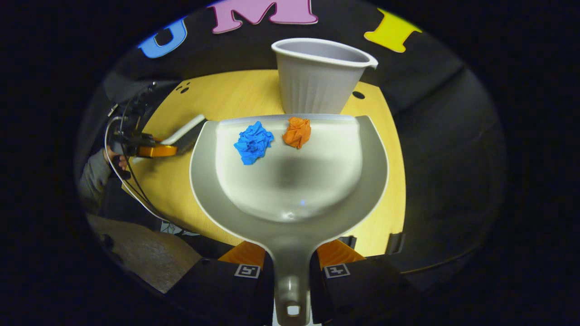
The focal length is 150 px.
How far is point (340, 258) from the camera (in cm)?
7.9
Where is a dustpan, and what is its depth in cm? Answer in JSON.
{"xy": [290, 199], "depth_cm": 15.5}
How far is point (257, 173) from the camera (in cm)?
16.6
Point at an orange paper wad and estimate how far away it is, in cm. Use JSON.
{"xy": [297, 132], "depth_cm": 16.4}
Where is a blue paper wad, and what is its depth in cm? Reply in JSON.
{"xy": [253, 142], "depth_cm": 16.8}
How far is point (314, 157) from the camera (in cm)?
16.6
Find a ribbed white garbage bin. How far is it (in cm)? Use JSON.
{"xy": [319, 77], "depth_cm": 19.5}
